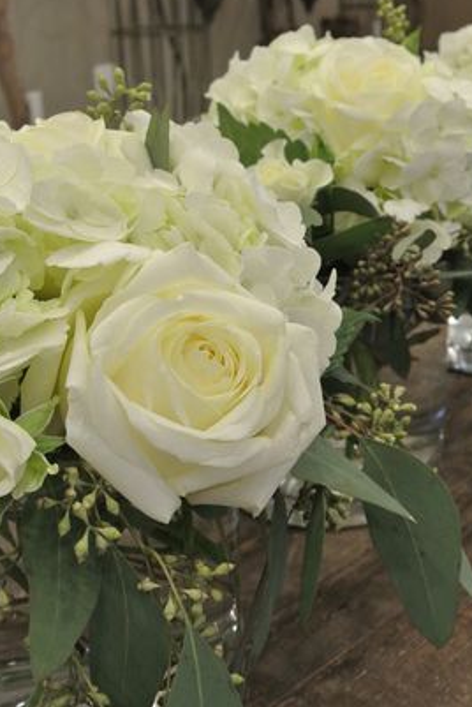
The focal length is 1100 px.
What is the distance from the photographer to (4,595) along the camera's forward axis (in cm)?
46

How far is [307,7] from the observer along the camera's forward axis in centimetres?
416

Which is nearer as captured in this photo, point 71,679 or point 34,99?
point 71,679

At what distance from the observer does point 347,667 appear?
687 mm

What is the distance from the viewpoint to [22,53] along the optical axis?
3416 mm

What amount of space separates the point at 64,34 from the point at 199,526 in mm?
3257

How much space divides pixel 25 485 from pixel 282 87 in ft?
1.51

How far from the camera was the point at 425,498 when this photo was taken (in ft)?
1.81

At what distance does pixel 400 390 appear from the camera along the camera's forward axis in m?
0.53

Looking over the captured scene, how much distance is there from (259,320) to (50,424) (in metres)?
0.10

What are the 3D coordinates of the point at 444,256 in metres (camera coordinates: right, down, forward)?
(0.16, -0.07, 0.83)

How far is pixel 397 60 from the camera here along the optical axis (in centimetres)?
79

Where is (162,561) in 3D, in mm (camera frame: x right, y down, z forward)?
(-30, 86, 464)

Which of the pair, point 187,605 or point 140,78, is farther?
point 140,78

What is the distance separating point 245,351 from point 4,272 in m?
0.11

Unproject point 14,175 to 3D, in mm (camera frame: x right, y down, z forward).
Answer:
(-95, -77, 472)

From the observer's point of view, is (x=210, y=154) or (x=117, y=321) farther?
(x=210, y=154)

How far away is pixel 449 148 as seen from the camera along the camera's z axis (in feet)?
2.49

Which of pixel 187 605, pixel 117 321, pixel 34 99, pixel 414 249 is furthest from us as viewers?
pixel 34 99

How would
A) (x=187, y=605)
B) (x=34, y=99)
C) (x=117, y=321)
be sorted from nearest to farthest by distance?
(x=117, y=321)
(x=187, y=605)
(x=34, y=99)

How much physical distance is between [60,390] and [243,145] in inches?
14.1

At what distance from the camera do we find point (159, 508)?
1.44 feet

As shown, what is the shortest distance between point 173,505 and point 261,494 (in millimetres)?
37
